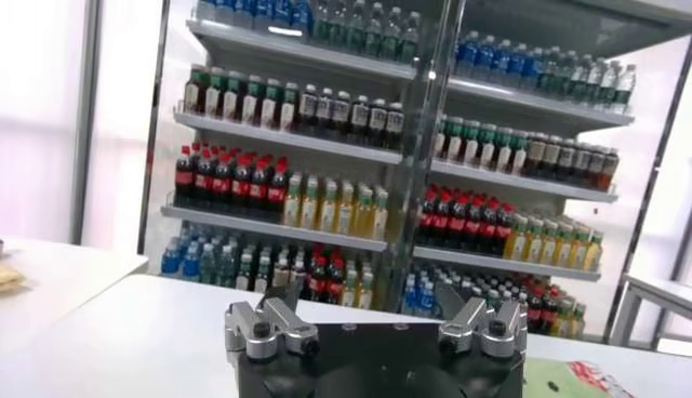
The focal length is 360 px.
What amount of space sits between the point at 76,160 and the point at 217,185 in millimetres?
1141

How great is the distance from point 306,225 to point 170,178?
58.0 cm

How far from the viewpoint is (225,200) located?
1.412 meters

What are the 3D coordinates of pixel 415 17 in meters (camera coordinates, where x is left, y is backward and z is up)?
(-0.285, -1.452, 0.764)

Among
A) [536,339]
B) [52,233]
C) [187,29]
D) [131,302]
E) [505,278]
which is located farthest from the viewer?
[52,233]

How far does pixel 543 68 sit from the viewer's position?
1507 mm

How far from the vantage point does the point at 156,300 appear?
1.775 feet

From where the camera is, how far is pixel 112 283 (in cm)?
56.0

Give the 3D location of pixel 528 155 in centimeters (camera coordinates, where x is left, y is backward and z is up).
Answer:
(-78.2, -152.4, 21.3)

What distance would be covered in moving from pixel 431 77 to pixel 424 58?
117 mm

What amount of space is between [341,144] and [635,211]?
4.202 ft

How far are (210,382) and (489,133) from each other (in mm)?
1428

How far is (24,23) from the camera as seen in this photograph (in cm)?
179.6

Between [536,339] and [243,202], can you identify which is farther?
[243,202]

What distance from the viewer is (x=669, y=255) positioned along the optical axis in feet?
7.555

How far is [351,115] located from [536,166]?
0.830m

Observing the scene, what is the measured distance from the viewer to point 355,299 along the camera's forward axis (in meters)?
1.499

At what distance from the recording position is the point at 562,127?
1.760 m

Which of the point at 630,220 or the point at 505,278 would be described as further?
the point at 505,278

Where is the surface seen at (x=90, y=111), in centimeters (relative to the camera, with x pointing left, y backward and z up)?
(139.2, -192.1, 50.5)

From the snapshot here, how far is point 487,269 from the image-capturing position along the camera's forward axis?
176.6 centimetres

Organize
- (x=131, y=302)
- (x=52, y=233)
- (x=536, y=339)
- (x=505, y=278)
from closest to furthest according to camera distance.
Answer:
(x=131, y=302), (x=536, y=339), (x=505, y=278), (x=52, y=233)

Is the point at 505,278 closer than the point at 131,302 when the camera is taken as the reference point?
No
